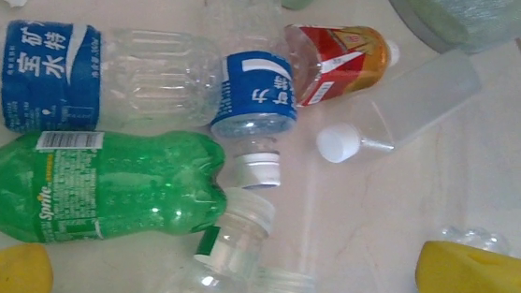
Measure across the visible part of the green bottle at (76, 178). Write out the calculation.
True size ≈ 5.4 cm
Edge pixels: (76, 132), (76, 239)
Apparent size = 239 − 132 = 107 px
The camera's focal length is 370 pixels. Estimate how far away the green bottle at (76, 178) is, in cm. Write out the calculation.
Distance = focal length × true size ÷ apparent size = 370 × 5.4 ÷ 107 = 18.7 cm
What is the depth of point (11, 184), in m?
0.17
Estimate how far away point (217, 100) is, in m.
0.23
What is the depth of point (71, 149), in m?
0.18
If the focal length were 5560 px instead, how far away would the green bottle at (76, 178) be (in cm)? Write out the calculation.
Distance = focal length × true size ÷ apparent size = 5560 × 5.4 ÷ 107 = 280.6 cm
